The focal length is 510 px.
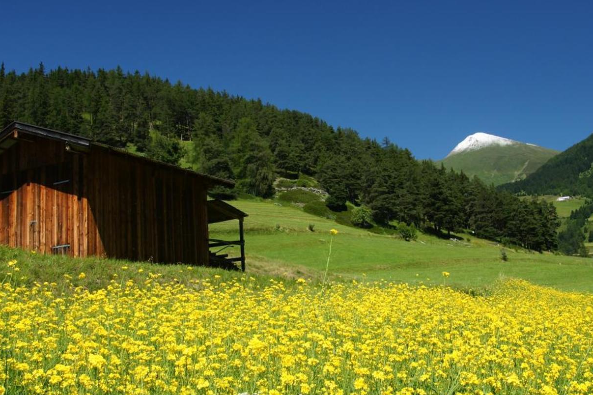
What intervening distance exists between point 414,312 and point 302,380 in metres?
4.89

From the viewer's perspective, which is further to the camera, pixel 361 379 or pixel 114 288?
pixel 114 288

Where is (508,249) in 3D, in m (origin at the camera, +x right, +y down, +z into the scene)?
(29.76, 7.37, 70.53)

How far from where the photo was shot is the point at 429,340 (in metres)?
6.18

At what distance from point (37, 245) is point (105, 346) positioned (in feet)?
49.5

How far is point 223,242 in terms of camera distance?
25337 millimetres

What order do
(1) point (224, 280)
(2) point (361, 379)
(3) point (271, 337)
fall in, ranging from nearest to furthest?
(2) point (361, 379) < (3) point (271, 337) < (1) point (224, 280)

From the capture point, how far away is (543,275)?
36.1 m

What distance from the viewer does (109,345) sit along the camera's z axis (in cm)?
589

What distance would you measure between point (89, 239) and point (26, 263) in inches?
171

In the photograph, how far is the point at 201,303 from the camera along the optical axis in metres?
8.69

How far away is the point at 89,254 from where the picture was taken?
59.3 ft

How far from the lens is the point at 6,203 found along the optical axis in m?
20.1

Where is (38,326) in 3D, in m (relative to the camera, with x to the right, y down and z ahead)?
(-3.40, 1.71, 6.82)

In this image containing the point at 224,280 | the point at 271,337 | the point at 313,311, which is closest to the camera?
the point at 271,337

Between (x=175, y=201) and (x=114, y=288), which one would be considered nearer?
(x=114, y=288)

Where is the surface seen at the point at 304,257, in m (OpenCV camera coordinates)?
(0.68, 4.69, 39.84)

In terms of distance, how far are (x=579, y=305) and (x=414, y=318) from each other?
8763 mm

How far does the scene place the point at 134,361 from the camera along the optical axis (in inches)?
217

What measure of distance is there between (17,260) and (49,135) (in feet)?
18.9

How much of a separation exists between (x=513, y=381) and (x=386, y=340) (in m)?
1.89

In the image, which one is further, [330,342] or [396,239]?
[396,239]

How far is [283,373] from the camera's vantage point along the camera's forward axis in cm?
429
